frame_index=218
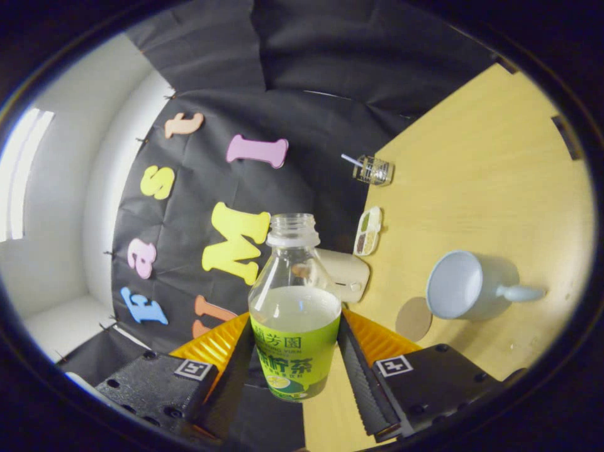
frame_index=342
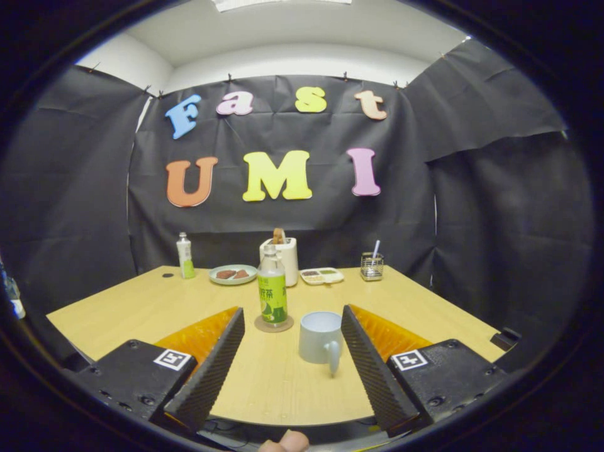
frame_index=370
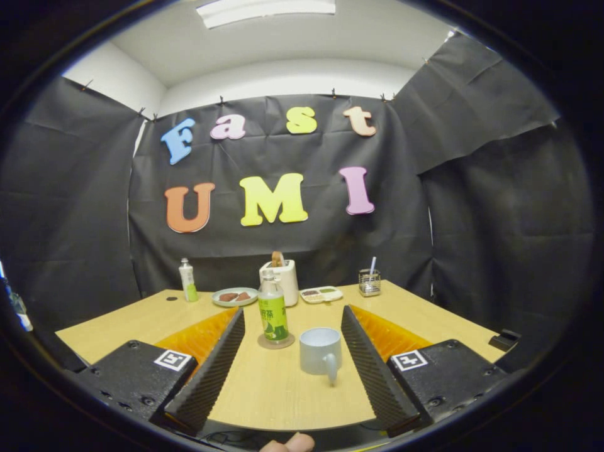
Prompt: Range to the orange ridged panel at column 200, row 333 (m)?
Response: 0.094

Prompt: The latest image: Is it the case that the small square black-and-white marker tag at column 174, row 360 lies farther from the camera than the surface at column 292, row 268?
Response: No

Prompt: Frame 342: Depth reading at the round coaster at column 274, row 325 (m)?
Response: 0.402

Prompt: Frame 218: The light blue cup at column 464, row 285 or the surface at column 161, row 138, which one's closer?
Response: light blue cup at column 464, row 285

